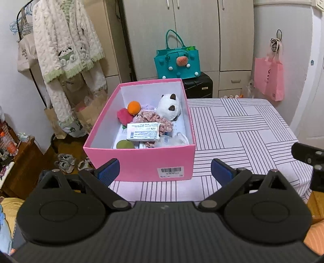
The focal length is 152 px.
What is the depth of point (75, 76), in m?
1.15
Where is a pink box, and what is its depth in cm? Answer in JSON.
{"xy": [141, 164], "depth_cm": 26.6}
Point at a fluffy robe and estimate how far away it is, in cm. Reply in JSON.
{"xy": [66, 50], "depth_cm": 71.1}
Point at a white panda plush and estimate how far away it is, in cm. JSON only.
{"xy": [169, 106], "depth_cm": 43.2}
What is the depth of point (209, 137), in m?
0.40
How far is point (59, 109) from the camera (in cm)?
81.0
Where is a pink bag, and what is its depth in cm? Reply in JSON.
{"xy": [268, 78], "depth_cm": 86.9}
